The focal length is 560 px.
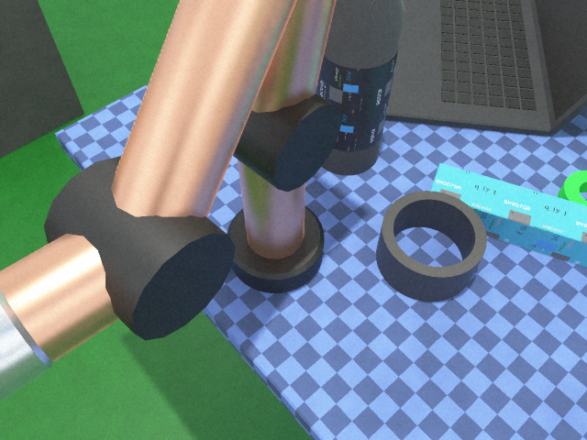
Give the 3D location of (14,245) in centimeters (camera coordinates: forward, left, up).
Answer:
(150.4, 74.7, -6.7)

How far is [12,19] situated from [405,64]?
1.171 meters

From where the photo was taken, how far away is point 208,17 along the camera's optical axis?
270 mm

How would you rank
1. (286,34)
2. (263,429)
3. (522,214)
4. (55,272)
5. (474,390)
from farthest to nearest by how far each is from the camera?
(263,429), (522,214), (474,390), (286,34), (55,272)

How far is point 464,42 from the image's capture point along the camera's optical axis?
2.426 ft

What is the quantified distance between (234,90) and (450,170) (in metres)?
0.356

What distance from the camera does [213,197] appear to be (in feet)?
1.021

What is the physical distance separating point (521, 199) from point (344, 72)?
0.720 ft

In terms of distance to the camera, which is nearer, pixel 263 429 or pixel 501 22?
pixel 501 22

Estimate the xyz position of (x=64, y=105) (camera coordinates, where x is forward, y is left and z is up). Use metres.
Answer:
(1.714, 0.698, 0.348)

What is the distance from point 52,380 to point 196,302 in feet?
3.725

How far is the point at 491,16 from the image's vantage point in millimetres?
771

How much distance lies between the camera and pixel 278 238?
495 millimetres

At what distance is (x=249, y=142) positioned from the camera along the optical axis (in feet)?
1.268

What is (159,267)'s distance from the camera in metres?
0.273

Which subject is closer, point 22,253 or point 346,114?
point 346,114

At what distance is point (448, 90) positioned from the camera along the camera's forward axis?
2.254 feet
